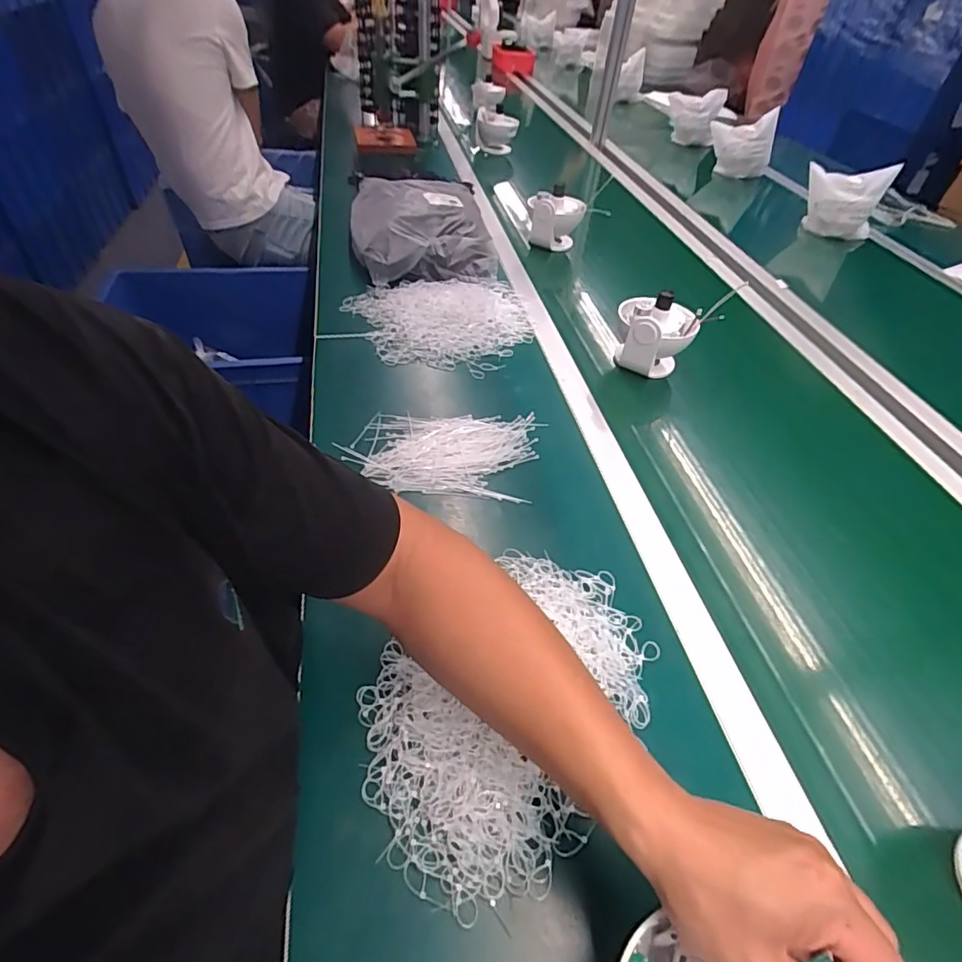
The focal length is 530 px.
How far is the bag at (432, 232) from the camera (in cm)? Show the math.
Endpoints: (349, 232), (488, 232)
True size ≈ 27.0 cm
Apparent size = 488 − 349 = 139 px
Depth = focal length × true size ÷ apparent size = 530 × 27.0 ÷ 139 = 102.9 cm
